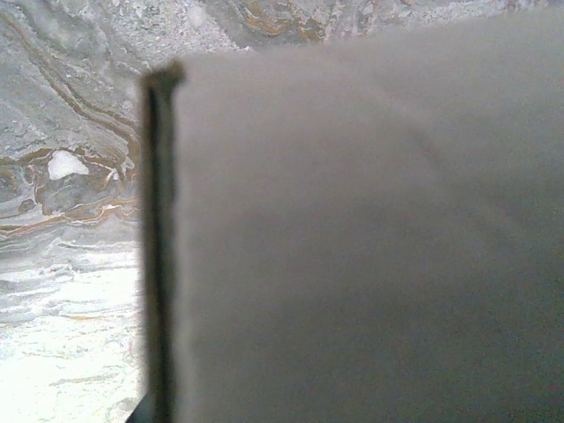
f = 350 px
the surface at (18,177) depth estimate - 0.21 m
depth gap the surface at (35,320) vs the surface at (71,34) - 0.04 m
the surface at (192,53) → the surface at (71,34) length - 0.07 m
estimated depth of the surface at (192,53) - 0.23 m
the surface at (18,177) to the surface at (125,403) dist - 0.21 m
the surface at (52,366) z distance from camera - 0.25 m
range the surface at (25,87) to the surface at (35,320) - 0.15 m
nearer item, the surface at (25,87) vs the surface at (125,403) - the surface at (25,87)
